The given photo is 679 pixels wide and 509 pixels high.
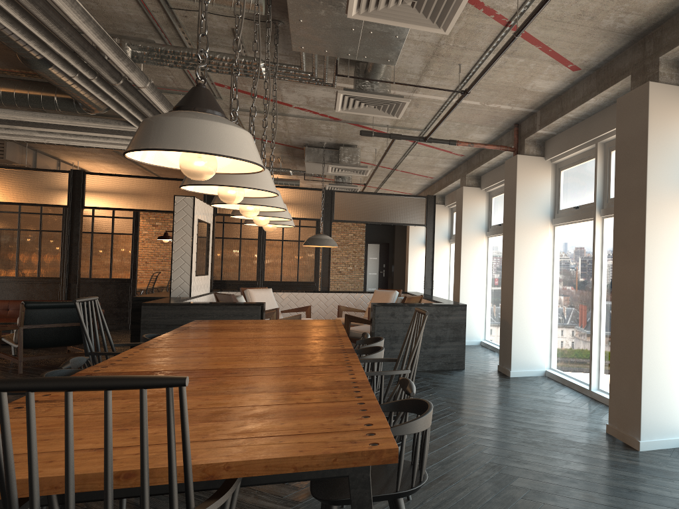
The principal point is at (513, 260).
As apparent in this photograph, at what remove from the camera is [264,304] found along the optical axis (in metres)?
6.28

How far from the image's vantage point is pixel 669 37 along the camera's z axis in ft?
13.0

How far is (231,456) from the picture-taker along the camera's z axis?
136 centimetres

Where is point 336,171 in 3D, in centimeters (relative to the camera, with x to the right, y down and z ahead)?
(-271, -135, 840)

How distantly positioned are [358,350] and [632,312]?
1.99 metres

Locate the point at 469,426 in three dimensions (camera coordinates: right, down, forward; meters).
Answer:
(-0.36, 1.34, 4.46)

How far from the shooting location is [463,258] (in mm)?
9273

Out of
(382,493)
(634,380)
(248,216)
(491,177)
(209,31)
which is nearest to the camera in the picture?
(382,493)

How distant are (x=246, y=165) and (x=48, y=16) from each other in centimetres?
272

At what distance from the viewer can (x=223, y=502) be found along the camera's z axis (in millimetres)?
1299

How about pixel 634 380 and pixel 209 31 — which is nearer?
pixel 634 380

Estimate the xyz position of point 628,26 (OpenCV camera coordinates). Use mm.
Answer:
(839, -1732, 4093)

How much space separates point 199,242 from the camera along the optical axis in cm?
742

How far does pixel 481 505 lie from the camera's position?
2.96 meters

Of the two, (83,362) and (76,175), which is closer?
(83,362)

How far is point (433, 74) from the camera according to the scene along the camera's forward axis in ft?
17.1

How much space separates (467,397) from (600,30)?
3.54m

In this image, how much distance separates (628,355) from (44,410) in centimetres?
336

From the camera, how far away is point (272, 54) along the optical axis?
4.80 meters

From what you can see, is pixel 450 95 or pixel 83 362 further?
pixel 450 95

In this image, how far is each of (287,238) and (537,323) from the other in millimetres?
6737

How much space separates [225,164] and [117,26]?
3.67 metres

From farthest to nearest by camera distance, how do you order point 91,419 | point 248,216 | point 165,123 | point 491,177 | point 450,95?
point 491,177
point 450,95
point 248,216
point 91,419
point 165,123
